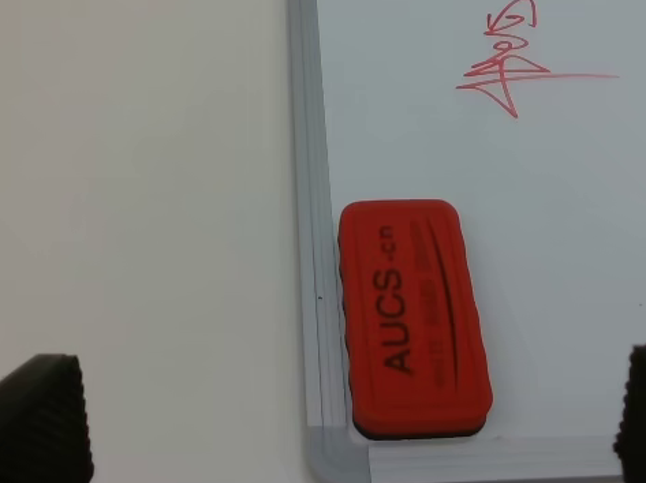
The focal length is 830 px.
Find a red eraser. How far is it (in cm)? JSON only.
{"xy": [414, 344], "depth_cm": 36.1}
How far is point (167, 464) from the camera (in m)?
0.34
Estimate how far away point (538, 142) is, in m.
0.46
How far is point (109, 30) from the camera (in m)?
0.50
